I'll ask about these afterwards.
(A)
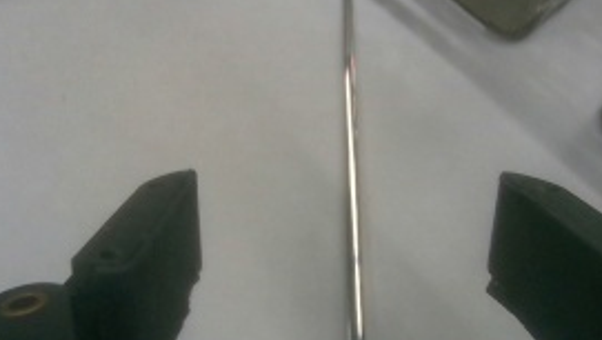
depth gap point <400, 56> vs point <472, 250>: 3.3 centimeters
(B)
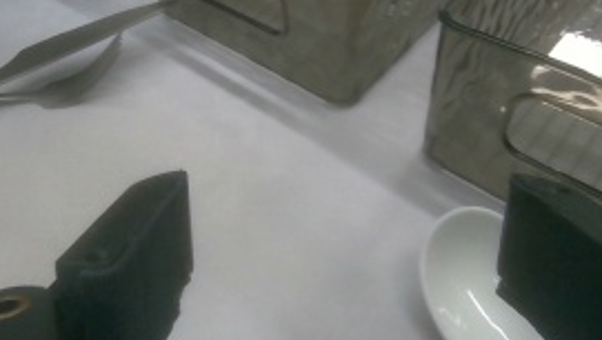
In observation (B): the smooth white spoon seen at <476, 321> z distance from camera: 17.3 centimeters
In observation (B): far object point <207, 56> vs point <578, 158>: point <207, 56>
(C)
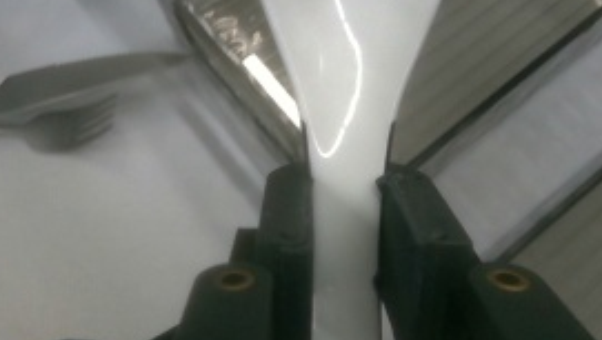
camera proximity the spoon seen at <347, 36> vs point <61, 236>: the spoon seen at <347, 36>
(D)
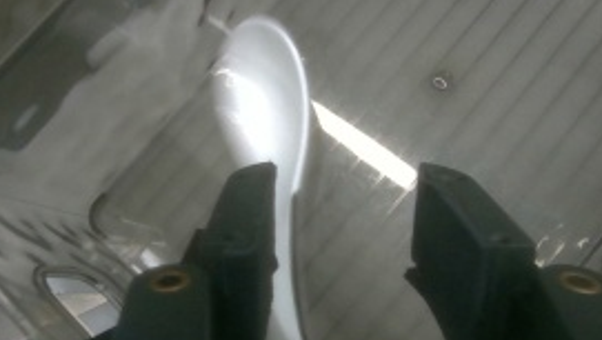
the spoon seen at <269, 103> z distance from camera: 17.6 centimeters
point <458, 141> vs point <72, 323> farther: point <458, 141>
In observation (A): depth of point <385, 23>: 20.7 centimeters
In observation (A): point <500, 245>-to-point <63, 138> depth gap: 9.3 centimeters
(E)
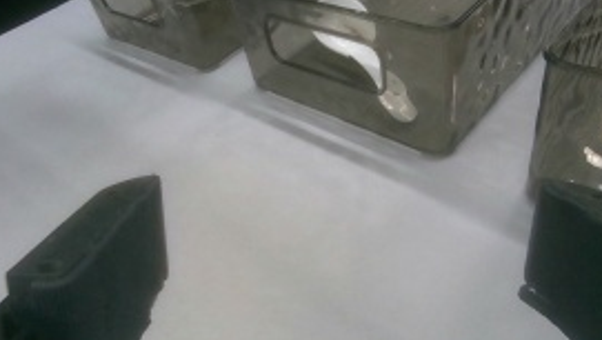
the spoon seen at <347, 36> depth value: 23.6 centimeters
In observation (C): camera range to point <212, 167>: 23.6 centimeters
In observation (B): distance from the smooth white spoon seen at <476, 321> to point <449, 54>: 9.6 centimeters
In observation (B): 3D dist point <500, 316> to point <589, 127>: 10.5 centimeters
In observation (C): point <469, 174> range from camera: 23.1 centimeters
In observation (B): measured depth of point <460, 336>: 16.7 centimeters
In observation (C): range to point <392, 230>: 8.7 centimeters
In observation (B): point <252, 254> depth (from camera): 20.1 centimeters
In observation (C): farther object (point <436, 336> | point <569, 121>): point <569, 121>
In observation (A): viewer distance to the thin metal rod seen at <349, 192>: 17.6 centimeters
